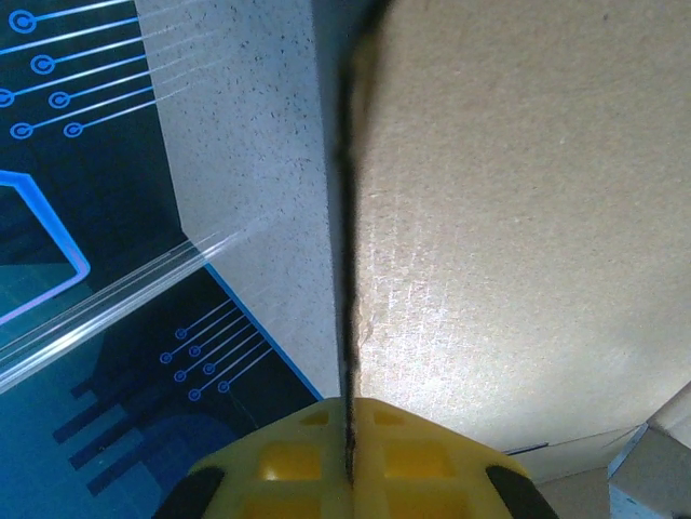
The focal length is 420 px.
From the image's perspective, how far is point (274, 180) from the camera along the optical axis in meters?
0.345

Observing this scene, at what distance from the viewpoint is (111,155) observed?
46.1 cm

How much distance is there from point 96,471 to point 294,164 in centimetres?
53.0

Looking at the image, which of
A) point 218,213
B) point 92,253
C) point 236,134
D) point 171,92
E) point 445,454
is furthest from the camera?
point 92,253

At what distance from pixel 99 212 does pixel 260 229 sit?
236 mm

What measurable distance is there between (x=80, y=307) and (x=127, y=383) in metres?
0.133

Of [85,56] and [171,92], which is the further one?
[171,92]

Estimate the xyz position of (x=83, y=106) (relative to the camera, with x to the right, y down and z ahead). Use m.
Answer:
(-0.249, -0.149, 0.396)

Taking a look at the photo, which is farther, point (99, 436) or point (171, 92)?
point (99, 436)

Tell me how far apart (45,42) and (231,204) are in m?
0.199

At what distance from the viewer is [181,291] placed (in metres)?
0.707

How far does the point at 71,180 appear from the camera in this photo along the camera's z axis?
450 millimetres

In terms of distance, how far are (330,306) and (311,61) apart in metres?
0.227

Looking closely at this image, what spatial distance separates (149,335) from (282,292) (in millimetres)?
309

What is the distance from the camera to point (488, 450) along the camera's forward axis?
6.7 centimetres

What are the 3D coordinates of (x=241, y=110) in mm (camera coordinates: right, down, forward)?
(-81, -117, 323)

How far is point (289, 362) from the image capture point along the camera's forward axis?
2.260ft

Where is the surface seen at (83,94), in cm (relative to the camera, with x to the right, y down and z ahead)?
(-24.3, -15.6, 38.7)

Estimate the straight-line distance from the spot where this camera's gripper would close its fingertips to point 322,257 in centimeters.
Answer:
27.1

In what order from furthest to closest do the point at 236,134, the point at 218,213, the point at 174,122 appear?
1. the point at 218,213
2. the point at 174,122
3. the point at 236,134

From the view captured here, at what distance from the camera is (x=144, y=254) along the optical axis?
0.650 m

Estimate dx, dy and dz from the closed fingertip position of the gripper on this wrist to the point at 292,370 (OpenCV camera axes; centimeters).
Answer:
(-9.1, 13.9, 59.6)

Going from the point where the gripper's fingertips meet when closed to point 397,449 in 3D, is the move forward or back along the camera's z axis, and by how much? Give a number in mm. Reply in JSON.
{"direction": "back", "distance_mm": 22}

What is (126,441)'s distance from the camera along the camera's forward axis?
1.934 ft

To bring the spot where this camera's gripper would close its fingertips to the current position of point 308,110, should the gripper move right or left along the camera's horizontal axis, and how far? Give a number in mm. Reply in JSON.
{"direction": "left", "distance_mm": 25}

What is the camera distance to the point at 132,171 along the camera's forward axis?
0.501 meters
